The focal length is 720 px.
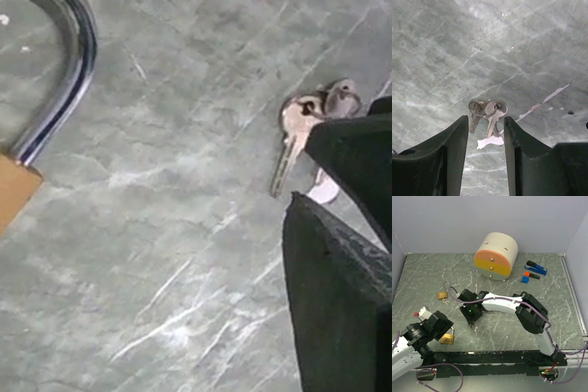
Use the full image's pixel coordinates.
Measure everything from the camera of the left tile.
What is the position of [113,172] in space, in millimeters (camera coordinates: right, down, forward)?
(-28, -8, 241)

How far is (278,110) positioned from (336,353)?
168 mm

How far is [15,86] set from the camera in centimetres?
20.9

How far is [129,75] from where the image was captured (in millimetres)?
228

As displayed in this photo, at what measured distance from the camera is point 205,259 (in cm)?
28.1

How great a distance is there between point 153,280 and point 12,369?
5.9cm

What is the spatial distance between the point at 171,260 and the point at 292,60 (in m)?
0.09

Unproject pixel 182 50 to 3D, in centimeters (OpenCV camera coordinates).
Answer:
(-0.5, -4.8, 23.3)

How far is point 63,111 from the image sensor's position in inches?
8.52

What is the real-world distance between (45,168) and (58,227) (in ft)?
0.08

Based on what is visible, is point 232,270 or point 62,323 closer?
point 62,323

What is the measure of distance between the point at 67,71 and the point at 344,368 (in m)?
0.14

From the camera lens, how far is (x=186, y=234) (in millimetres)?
270

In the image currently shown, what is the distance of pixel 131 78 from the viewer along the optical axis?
0.23 metres

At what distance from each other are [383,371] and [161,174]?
0.563 feet

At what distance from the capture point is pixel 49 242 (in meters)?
0.24

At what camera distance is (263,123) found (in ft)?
0.87

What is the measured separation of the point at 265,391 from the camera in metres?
0.34

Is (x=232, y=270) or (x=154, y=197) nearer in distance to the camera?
(x=154, y=197)

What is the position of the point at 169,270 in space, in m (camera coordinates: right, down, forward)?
(-0.010, 0.027, 0.274)
